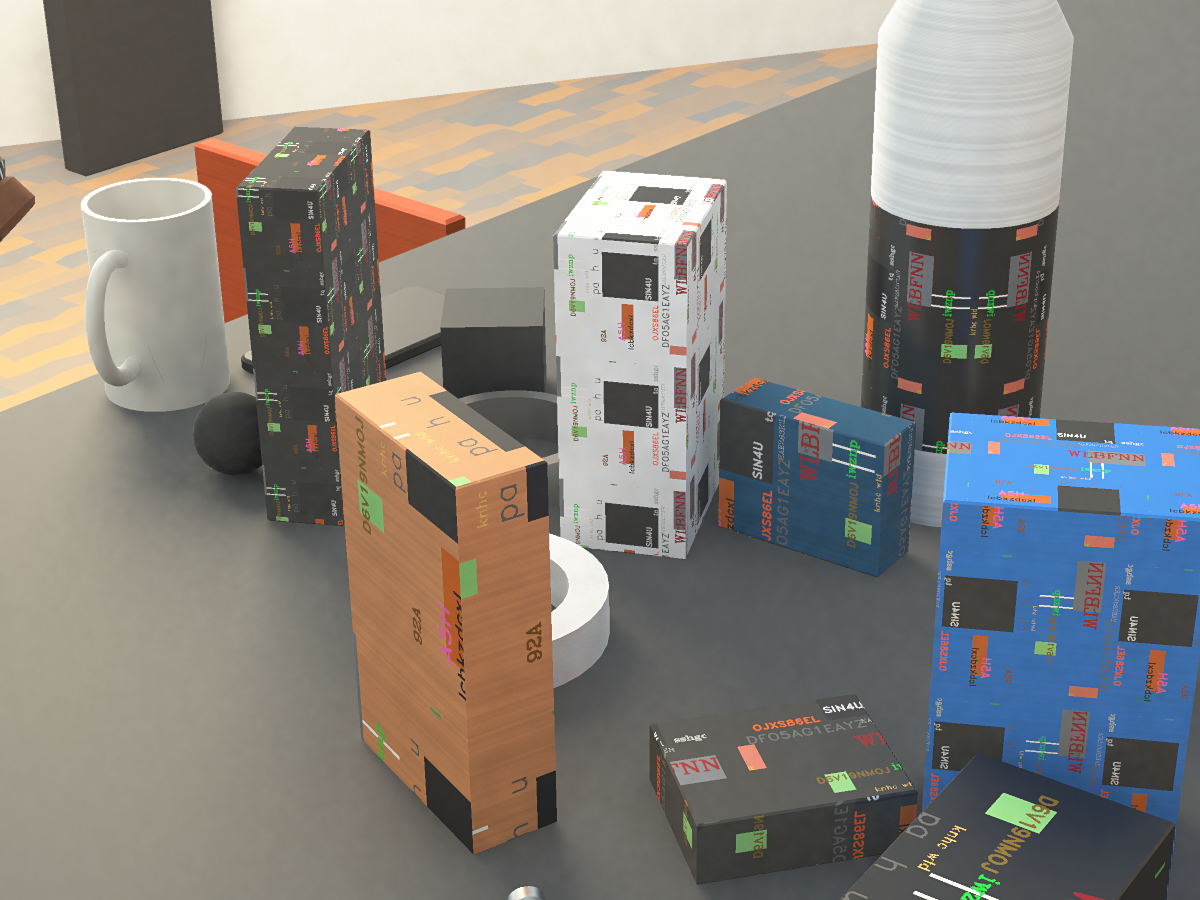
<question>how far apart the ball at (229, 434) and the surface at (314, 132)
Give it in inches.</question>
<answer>6.2 inches</answer>
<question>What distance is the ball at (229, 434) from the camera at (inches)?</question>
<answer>41.7 inches</answer>
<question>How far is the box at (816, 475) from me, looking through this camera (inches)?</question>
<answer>38.6 inches</answer>
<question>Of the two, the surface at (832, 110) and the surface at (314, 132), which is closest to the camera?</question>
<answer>The surface at (314, 132)</answer>
